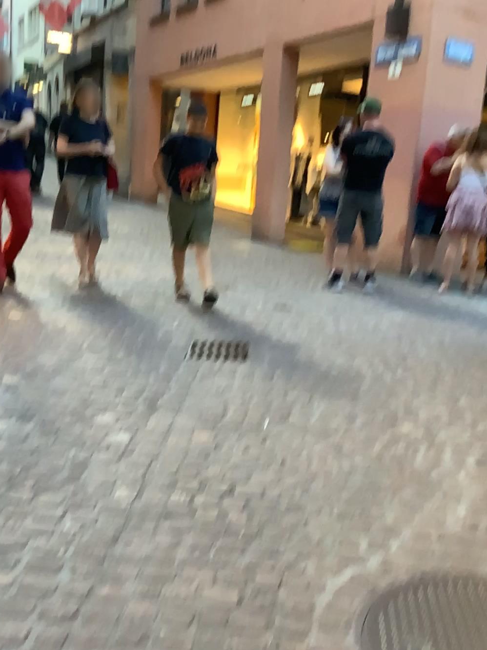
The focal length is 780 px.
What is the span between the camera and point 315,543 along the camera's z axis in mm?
2469

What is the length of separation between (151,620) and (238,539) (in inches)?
20.5

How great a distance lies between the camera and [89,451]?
3.09m

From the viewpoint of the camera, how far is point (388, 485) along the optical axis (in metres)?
2.95

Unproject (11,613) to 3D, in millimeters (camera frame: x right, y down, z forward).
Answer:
(-606, 753, 1994)

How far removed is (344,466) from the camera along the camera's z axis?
311cm

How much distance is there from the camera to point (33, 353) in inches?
172

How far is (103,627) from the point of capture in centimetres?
196

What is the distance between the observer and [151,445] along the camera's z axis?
10.6 ft

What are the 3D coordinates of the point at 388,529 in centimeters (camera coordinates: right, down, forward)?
(49, 69, 259)

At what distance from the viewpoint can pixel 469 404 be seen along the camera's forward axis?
4.02 meters

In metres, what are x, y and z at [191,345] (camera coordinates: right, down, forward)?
(-0.33, 0.13, 4.93)

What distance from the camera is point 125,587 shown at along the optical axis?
7.07ft
